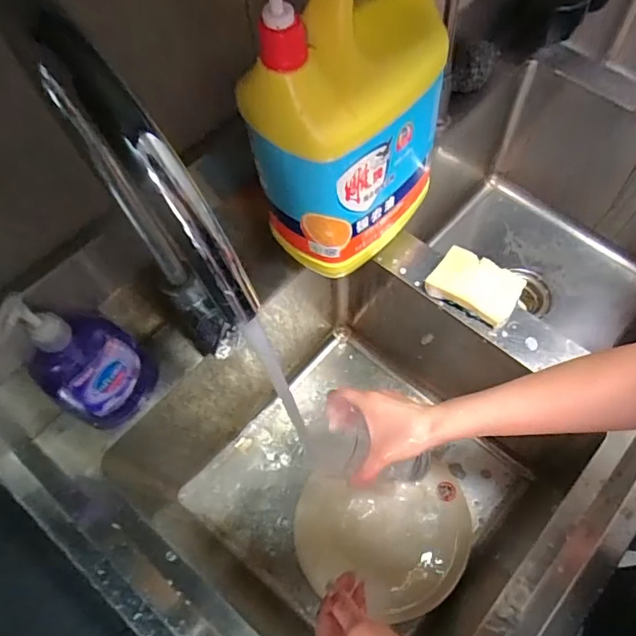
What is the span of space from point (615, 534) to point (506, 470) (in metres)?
0.297

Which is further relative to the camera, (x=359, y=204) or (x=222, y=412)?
(x=222, y=412)

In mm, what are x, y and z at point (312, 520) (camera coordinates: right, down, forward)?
(-6, 298, 672)

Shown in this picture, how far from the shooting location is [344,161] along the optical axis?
1.521 feet

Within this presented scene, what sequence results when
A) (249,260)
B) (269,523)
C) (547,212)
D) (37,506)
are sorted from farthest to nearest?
1. (547,212)
2. (269,523)
3. (249,260)
4. (37,506)

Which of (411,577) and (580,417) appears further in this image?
(411,577)

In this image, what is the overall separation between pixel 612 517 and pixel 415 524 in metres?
0.299

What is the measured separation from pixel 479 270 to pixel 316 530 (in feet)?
1.399

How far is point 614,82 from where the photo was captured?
79.2cm

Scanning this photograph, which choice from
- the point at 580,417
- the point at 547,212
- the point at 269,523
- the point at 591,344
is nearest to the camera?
the point at 580,417

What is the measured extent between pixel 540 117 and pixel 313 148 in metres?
0.756

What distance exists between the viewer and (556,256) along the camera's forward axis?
928 millimetres

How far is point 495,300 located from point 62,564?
546mm

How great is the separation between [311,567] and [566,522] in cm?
36.3

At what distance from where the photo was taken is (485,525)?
2.266 ft

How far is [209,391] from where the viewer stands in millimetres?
652

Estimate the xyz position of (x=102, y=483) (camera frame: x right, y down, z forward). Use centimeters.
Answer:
(-23.3, 18.2, 52.6)

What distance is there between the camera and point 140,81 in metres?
0.472

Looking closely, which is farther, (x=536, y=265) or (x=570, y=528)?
(x=536, y=265)

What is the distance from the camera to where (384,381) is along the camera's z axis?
0.822m

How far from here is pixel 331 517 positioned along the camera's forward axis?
67.6 cm

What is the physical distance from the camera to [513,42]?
0.848 meters

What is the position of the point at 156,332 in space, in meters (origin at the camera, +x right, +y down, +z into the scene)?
(-0.182, 0.020, 0.573)
